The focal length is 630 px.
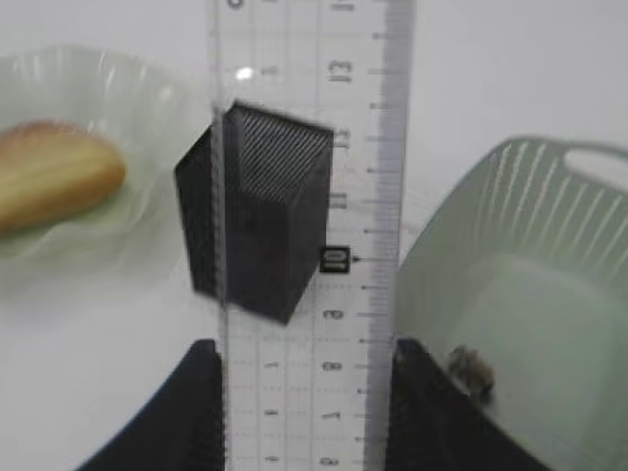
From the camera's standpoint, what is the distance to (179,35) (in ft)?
2.074

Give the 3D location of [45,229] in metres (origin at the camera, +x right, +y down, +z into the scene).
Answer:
(-0.194, -0.005, 0.455)

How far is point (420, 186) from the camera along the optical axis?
1.639 ft

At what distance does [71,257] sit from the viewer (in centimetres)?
44.5

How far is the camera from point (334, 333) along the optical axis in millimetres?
107

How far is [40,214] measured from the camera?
435mm

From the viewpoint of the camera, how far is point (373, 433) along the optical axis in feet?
0.368

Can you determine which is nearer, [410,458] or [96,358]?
[410,458]

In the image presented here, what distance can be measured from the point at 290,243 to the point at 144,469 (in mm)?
39

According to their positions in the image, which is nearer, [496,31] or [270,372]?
[270,372]

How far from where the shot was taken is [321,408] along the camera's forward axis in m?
0.111

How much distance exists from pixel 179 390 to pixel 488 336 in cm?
33.8

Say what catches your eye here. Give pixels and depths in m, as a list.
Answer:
- ruler (311, 199): 0.100 m

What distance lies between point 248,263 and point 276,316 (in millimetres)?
11

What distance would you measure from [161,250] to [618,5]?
0.550m

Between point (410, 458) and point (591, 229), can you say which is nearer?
point (410, 458)

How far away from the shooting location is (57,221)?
458mm

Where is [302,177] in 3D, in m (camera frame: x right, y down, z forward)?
(-0.002, -0.009, 0.099)
